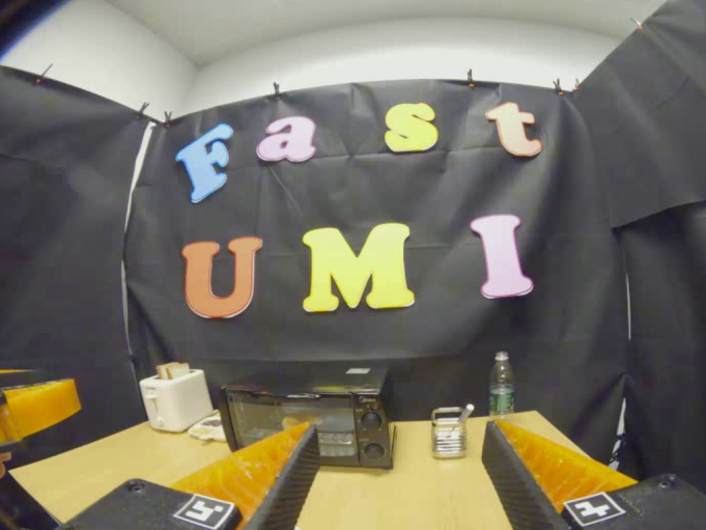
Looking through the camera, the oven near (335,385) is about 632 mm away.
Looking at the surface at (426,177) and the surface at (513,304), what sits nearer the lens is the surface at (513,304).
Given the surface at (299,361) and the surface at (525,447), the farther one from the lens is the surface at (299,361).
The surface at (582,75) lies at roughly 1089 mm from the camera.
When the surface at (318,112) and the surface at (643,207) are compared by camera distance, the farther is the surface at (318,112).
